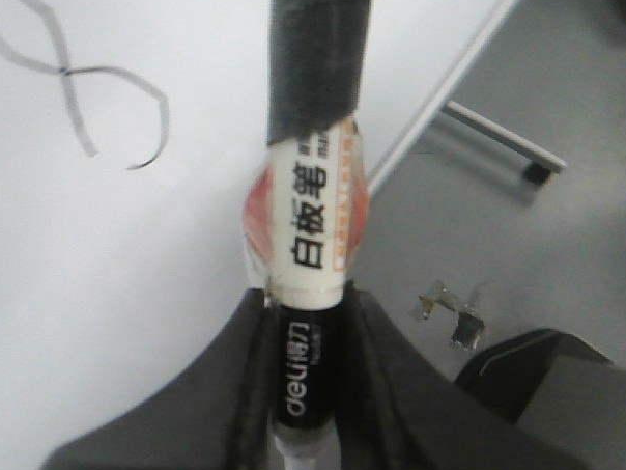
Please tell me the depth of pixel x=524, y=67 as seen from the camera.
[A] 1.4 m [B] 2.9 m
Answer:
A
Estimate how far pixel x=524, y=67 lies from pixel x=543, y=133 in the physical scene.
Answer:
0.2 m
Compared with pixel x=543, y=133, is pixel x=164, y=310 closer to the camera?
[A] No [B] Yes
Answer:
B
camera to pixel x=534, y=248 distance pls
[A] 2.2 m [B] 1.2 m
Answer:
B
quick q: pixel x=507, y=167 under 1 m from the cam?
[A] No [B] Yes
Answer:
A
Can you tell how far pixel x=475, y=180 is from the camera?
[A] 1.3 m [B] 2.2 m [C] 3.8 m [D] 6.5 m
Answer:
A
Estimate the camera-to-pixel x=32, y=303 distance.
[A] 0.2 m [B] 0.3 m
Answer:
B
